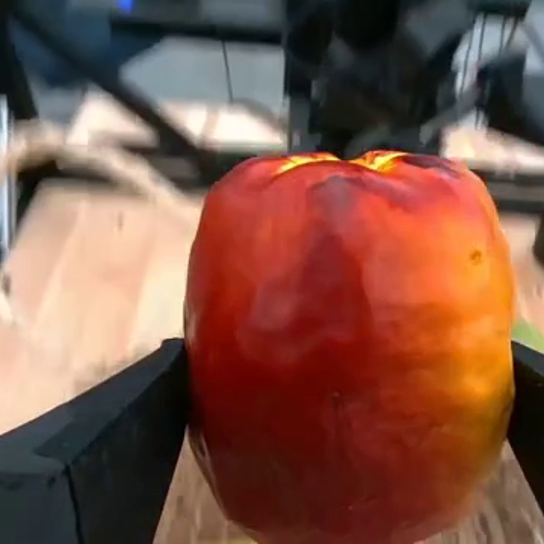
[request] Give me the in-plane correction for aiming the gripper at the red apple.
[reply] 0.003 m left and 0.022 m up in the end effector's frame.
